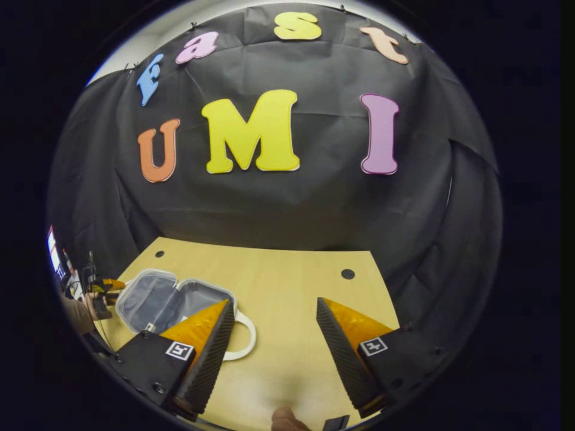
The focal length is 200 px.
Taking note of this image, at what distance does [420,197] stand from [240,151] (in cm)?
72.0

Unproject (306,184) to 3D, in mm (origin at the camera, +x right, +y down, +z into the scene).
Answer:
(69, -122, 672)

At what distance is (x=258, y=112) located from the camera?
0.569 meters

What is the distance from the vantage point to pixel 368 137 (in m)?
0.574

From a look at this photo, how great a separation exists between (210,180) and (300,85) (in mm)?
510

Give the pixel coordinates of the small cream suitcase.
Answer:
(171,299)

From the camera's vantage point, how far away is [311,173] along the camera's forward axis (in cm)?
65.2

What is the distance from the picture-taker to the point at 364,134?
1.875ft

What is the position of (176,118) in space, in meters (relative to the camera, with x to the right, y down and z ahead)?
(-0.425, -0.460, 0.605)

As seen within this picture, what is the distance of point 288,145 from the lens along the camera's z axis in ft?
2.018

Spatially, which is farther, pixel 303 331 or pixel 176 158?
pixel 176 158

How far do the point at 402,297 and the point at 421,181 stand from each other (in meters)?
0.788

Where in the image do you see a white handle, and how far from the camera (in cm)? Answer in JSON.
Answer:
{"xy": [253, 332], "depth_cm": 41.7}

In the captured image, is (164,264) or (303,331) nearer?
(303,331)

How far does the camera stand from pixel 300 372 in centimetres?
31.9

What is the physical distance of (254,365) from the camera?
0.337 metres

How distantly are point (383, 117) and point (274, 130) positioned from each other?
0.379 m

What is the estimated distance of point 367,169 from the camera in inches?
24.68

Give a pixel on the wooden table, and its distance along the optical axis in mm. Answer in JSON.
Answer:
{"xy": [303, 281], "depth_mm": 638}

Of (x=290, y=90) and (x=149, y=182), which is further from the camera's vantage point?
(x=149, y=182)
